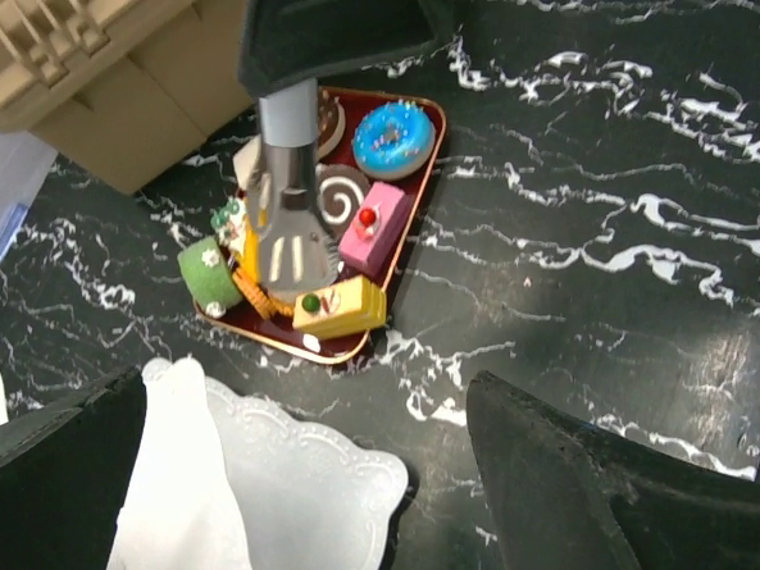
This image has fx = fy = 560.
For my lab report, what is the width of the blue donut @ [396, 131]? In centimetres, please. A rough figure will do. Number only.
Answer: 7
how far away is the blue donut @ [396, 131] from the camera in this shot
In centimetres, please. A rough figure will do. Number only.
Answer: 46
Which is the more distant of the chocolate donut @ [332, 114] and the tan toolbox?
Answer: chocolate donut
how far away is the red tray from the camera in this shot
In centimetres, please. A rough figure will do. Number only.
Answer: 46
